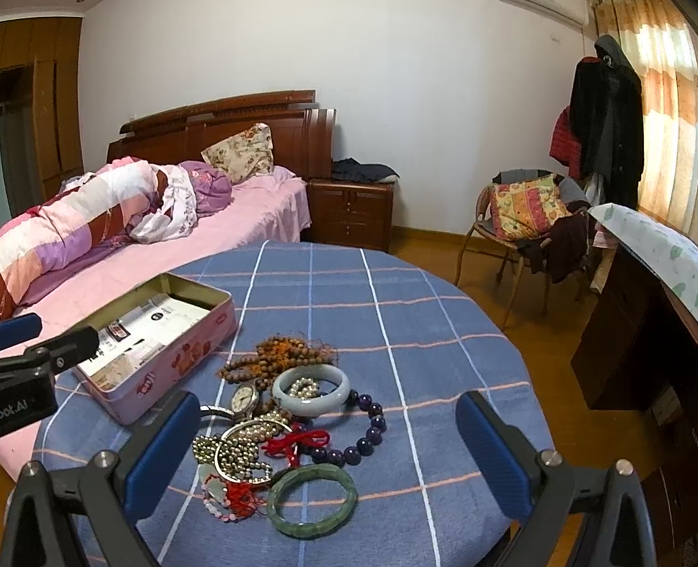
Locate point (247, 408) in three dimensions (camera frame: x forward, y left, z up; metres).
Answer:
(0.241, 0.087, -0.109)

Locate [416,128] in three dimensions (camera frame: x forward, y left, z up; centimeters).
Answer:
(188.3, -47.7, 105.8)

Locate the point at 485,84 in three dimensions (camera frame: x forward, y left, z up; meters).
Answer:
(1.646, -0.969, 1.386)

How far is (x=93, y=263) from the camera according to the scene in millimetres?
804

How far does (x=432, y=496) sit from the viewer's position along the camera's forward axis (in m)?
0.18

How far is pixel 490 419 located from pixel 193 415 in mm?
101

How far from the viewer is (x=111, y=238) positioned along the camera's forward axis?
34.51 inches

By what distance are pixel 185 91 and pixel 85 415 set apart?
251.2 centimetres

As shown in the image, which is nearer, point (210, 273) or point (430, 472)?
point (430, 472)

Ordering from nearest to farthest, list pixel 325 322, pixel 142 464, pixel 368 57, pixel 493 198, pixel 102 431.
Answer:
1. pixel 142 464
2. pixel 102 431
3. pixel 325 322
4. pixel 493 198
5. pixel 368 57

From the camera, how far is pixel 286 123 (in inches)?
69.01

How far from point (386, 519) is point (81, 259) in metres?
1.14

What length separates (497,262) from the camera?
198.7 centimetres

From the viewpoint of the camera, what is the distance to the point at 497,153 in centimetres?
187.9

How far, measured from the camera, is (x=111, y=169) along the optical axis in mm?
843

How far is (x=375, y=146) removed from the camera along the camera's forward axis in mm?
1974

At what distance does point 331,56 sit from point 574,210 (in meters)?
1.74

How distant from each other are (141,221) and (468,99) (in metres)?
2.06

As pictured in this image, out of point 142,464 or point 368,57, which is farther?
point 368,57

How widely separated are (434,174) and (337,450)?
6.920 feet

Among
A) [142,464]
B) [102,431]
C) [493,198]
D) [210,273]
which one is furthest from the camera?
[493,198]

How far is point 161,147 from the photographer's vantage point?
1.86 m

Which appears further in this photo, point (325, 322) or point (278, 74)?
point (278, 74)
